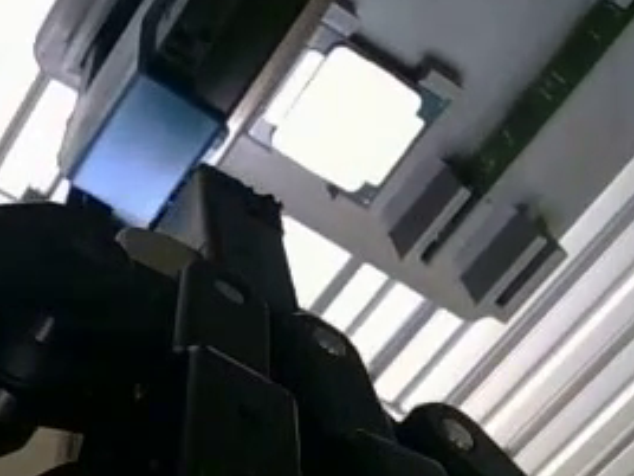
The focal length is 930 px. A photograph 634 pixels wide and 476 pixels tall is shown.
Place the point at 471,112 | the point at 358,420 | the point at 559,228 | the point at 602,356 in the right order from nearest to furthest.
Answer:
1. the point at 358,420
2. the point at 471,112
3. the point at 559,228
4. the point at 602,356

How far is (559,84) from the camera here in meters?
0.329

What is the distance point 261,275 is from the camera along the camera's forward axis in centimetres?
13.2

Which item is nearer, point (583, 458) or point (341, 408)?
point (341, 408)

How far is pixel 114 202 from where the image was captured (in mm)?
179

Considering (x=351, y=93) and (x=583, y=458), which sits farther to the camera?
(x=583, y=458)

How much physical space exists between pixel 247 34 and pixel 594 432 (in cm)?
31.5

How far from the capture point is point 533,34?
0.334m

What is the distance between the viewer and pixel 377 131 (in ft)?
1.080

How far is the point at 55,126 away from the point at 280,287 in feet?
0.738

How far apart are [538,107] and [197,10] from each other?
0.187 metres

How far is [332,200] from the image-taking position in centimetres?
34.9

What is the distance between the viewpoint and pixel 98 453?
3.34 inches

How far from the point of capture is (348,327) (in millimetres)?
389

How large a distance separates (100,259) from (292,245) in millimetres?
258

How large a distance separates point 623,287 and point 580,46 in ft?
0.375

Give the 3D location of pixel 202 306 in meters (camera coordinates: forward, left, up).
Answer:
(0.109, 0.014, -0.008)

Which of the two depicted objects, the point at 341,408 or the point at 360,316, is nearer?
the point at 341,408

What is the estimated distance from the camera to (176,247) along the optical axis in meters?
0.125

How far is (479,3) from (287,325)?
232mm

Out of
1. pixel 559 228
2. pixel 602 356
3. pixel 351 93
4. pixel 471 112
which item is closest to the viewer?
pixel 351 93

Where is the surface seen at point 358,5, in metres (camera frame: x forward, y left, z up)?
(0.321, -0.013, 0.077)

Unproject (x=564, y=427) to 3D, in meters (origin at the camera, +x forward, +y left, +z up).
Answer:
(0.427, -0.108, -0.084)
